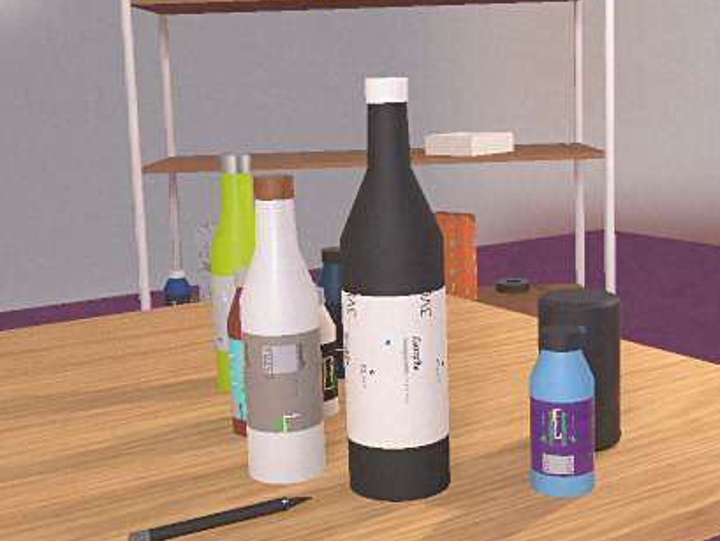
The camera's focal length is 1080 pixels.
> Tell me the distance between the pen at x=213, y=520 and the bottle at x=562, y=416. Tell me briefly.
Looks like 0.253 m.
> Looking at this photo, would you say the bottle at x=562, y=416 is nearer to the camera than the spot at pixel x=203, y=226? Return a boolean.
True
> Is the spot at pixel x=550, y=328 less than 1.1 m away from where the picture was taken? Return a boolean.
True
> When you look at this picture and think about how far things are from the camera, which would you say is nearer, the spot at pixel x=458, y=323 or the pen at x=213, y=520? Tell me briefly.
Pretty sure it's the pen at x=213, y=520.
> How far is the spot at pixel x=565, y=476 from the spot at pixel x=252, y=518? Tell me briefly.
~0.224 m
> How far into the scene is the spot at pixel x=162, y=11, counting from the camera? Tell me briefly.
It's about 2.080 m away.
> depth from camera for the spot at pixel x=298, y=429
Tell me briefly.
The depth is 0.823 m.
